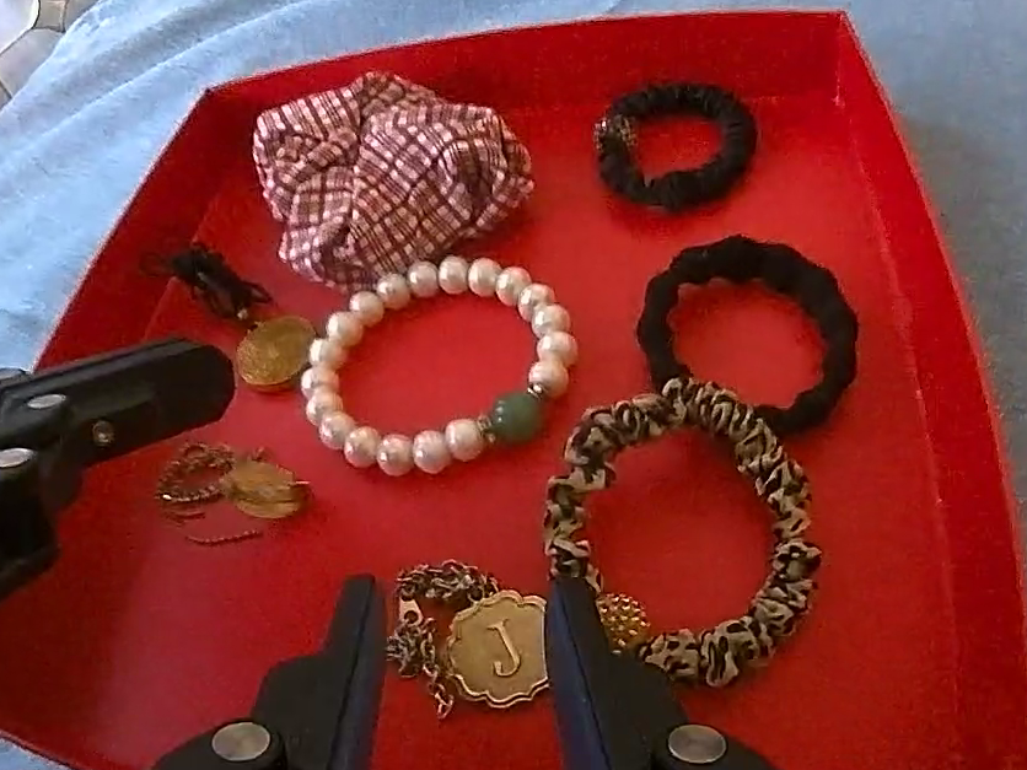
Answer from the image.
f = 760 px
To make space for a caption beside the coin at x=272, y=356, away from the leopard scrunchie, should the image be padded on the left or right edge?
left
If the photo were rotated 180 degrees, would the coin at x=272, y=356 be to the left or right of the leopard scrunchie?
right
When painting this scene from back to front, would the coin at x=272, y=356 be painted before the leopard scrunchie?
yes
When painting this scene from back to front, would the coin at x=272, y=356 be painted after the leopard scrunchie?
no
